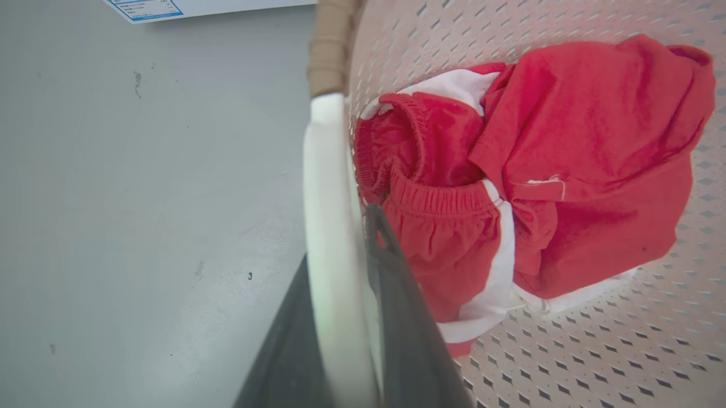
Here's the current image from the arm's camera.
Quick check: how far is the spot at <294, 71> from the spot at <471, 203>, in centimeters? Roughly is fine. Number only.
38
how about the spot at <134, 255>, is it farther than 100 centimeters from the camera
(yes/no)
No.
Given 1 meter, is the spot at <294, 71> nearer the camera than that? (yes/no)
Yes.
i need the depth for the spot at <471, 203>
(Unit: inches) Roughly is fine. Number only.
7
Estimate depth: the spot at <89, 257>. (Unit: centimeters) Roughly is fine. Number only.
42
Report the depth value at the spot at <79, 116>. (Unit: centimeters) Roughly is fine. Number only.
41
